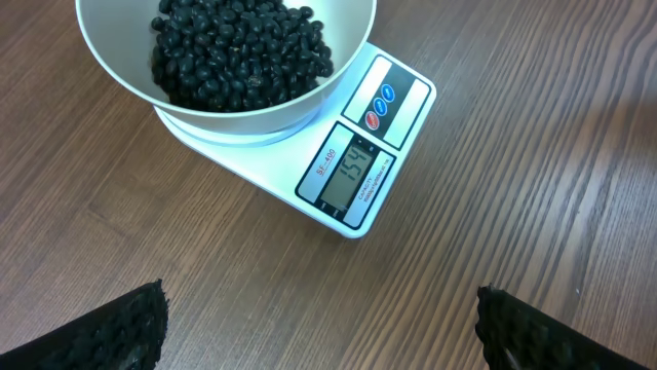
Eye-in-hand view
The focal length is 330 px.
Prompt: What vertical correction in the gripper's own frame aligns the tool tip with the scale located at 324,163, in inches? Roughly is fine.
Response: Go 1 in down.

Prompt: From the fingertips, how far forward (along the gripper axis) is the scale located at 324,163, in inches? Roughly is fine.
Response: Estimated 6 in.

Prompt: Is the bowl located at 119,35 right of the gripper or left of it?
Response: Left, I think.

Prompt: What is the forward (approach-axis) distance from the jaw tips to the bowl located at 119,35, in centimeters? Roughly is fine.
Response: 15 cm or so.

